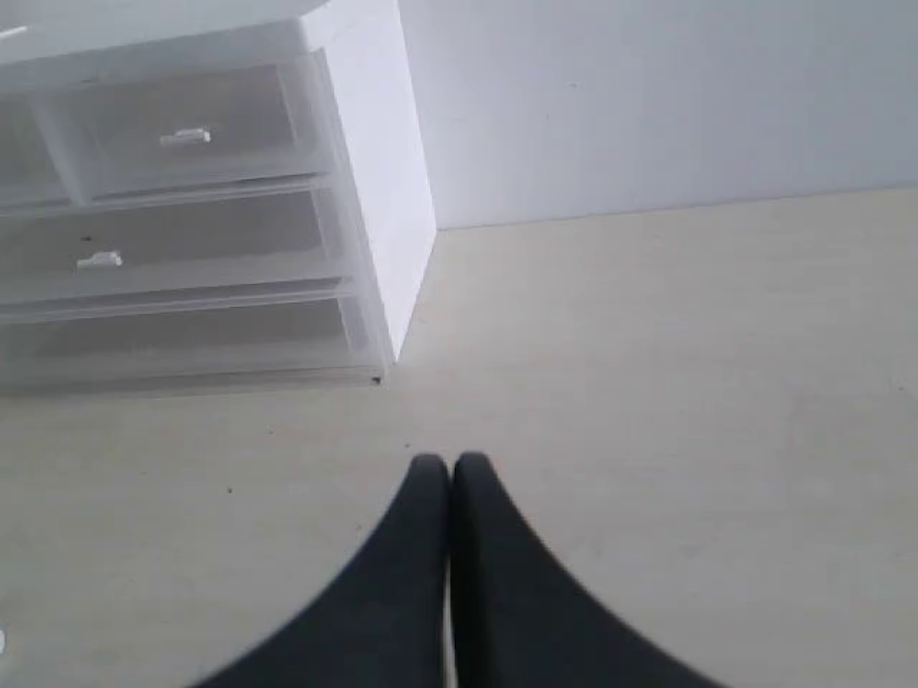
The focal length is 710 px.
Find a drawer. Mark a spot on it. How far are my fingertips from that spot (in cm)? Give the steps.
Where the fingertips would meet: at (453, 502), depth ≈ 12.0 cm
Drawer: at (218, 128), depth ≈ 42.1 cm
Forward = object depth − fingertip depth = 42.1 − 12.0 = 30.1 cm
Right of the fingertips ≈ -14.0 cm
Down from the fingertips ≈ -14.3 cm
Straight-line distance = √(forward² + right² + down²) = √(30.1² + (-14.0)² + (-14.3)²) = 36.1 cm
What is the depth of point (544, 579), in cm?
7.9
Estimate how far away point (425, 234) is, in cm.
63.5
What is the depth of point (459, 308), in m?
0.561
